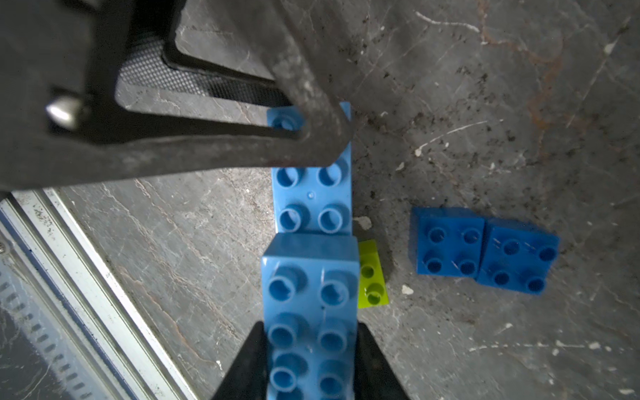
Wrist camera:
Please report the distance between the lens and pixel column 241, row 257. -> Roughly 6.8 inches from the viewpoint.
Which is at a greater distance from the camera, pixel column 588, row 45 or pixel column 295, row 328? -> Pixel column 588, row 45.
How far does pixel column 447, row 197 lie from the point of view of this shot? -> Maybe 5.7 inches.
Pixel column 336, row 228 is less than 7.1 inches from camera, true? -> yep
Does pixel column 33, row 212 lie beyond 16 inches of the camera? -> nope
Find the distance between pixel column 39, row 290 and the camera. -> Looks like 8.2 inches.
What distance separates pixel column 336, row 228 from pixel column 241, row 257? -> That's roughly 4.2 inches.
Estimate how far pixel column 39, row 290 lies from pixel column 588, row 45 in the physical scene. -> roughly 16.2 inches
